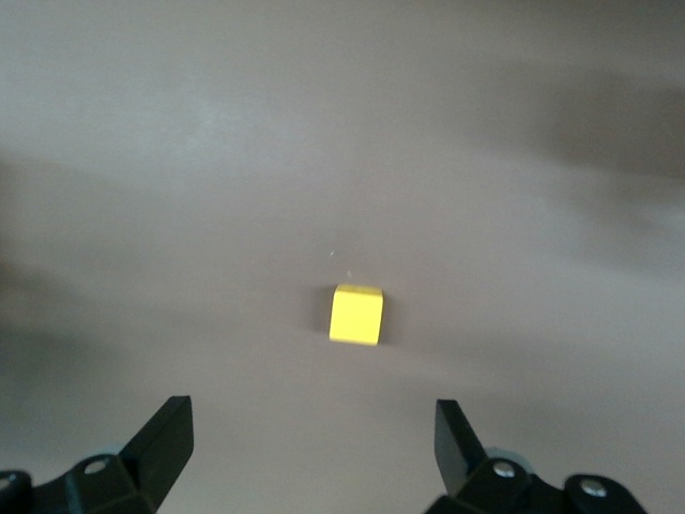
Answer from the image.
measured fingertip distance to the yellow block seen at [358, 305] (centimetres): 25
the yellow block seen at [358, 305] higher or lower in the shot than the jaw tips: higher
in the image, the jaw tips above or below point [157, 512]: above
